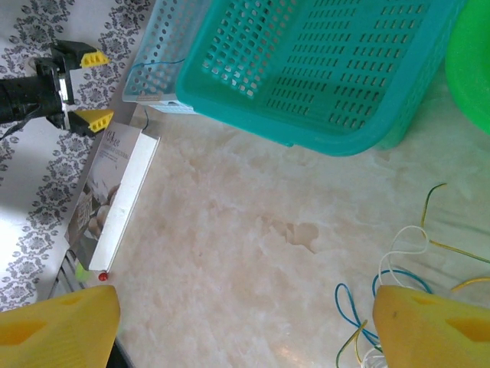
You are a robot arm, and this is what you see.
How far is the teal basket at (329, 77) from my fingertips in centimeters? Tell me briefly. Around 30.4 cm to the teal basket at (329, 77).
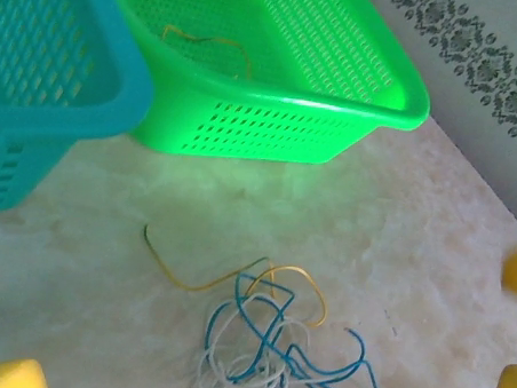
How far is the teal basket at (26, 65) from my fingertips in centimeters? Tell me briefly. Around 23.0 cm to the teal basket at (26, 65).
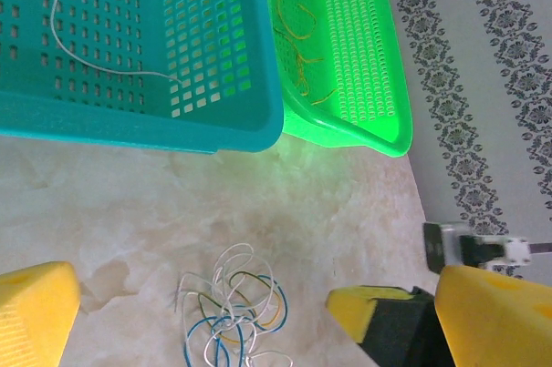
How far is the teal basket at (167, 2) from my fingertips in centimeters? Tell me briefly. Around 28.4 cm to the teal basket at (167, 2).
